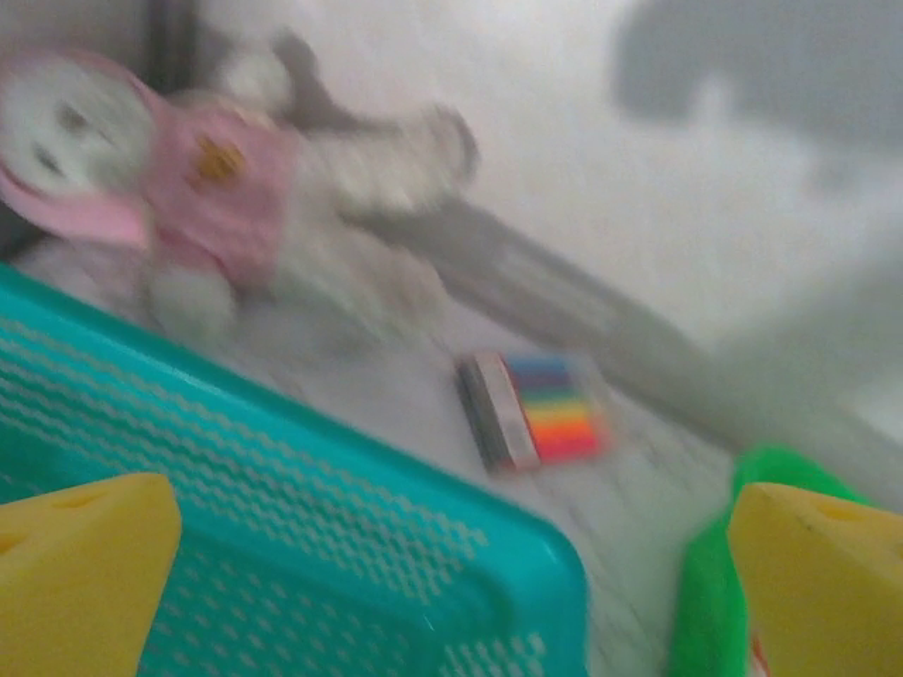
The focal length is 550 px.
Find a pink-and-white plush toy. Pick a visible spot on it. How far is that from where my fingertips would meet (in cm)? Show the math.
Where the fingertips would meet: pixel (455, 508), depth ≈ 9.5 cm
Pink-and-white plush toy: pixel (233, 200), depth ≈ 36.0 cm
Ahead = object depth - fingertip depth = 36.0 - 9.5 = 26.5 cm
Right of the fingertips ≈ -14.2 cm
Down from the fingertips ≈ -11.8 cm
Total distance = √(ahead² + right² + down²) = √(26.5² + (-14.2)² + (-11.8)²) = 32.3 cm
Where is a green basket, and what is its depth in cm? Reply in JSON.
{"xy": [710, 642], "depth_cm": 32.7}
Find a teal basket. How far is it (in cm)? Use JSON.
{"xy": [336, 557], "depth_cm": 30.3}
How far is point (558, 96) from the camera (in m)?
0.39
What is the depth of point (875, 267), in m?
0.40
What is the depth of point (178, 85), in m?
0.46
